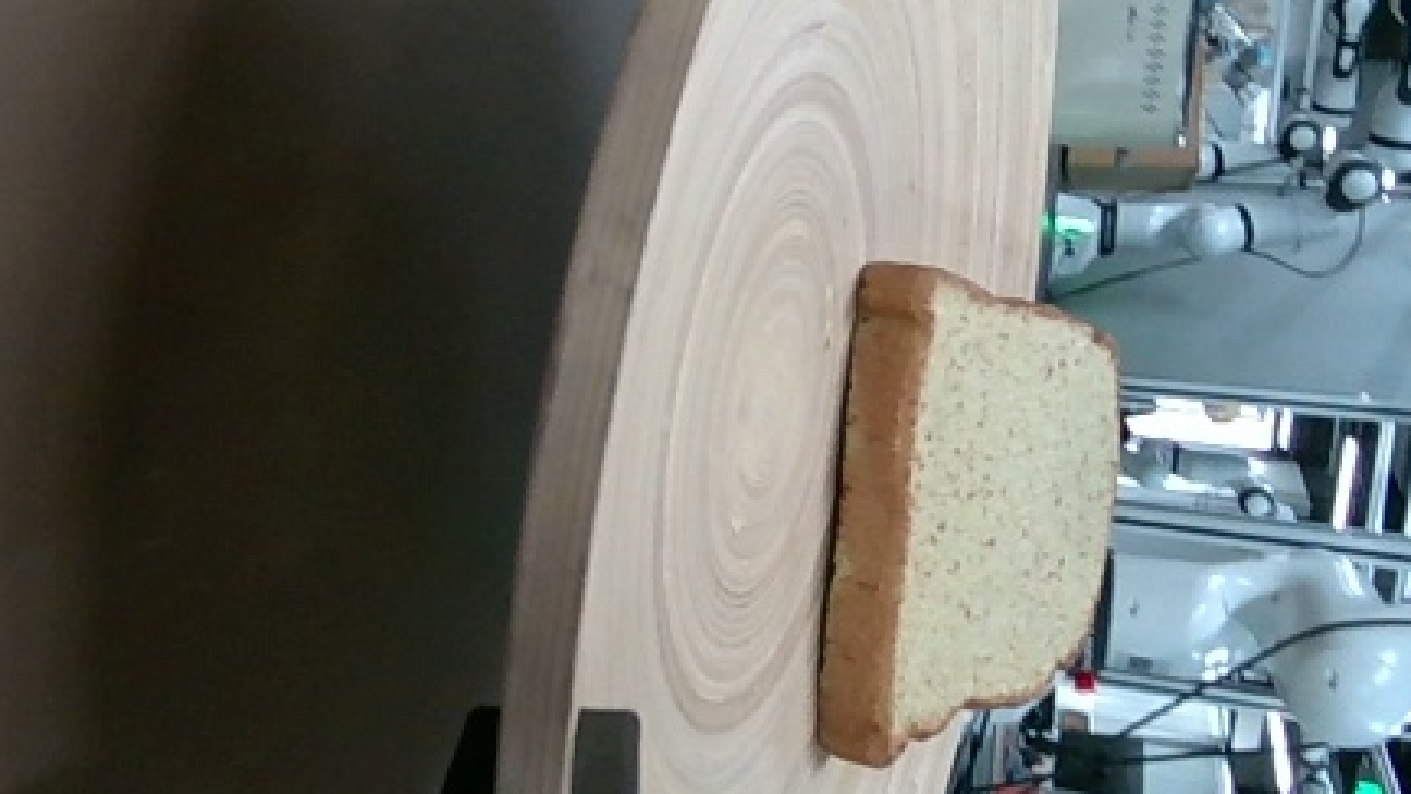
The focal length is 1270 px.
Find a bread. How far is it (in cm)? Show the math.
Pixel: (978, 488)
Edge pixels: (955, 714), (994, 298)
Apparent size = √((994 − 955)² + (714 − 298)²) = 418 px
Actual size ≈ 10.1 cm
Distance from the camera = focal length × actual size ÷ apparent size = 1270 × 10.1 ÷ 418 = 30.7 cm
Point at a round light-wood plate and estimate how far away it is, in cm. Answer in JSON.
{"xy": [831, 109], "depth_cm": 24.0}
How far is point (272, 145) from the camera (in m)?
0.172
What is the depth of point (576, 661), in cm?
11.7
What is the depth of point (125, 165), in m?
0.147
